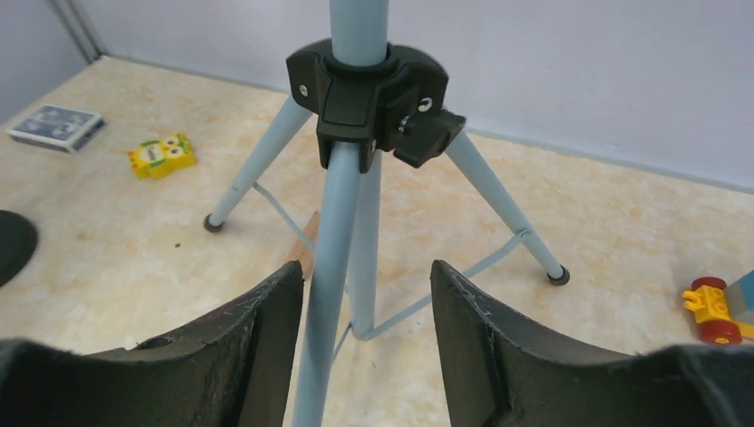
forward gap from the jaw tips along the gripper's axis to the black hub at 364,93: 3 cm
